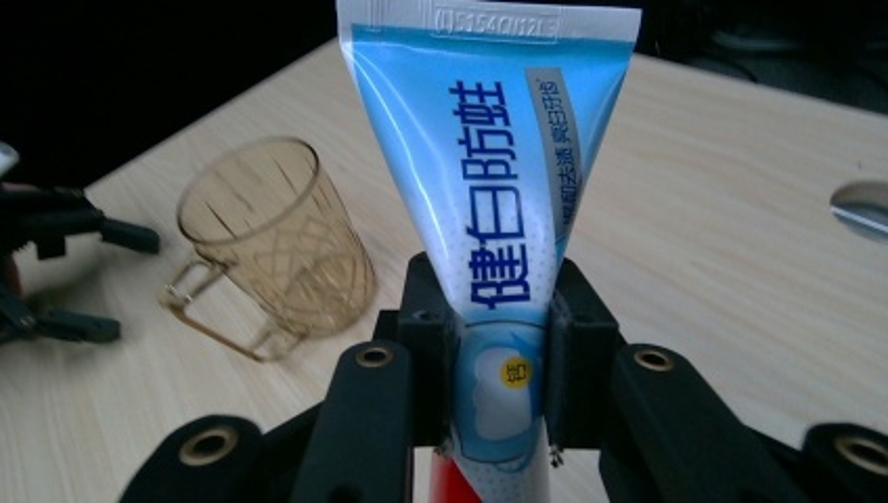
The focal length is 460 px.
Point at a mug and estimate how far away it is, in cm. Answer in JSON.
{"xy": [269, 256], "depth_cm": 22.6}
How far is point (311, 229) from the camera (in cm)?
23.3
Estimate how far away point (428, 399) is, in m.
0.076
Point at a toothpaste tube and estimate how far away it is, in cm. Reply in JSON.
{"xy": [489, 78], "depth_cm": 8.3}
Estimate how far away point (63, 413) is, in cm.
29.7
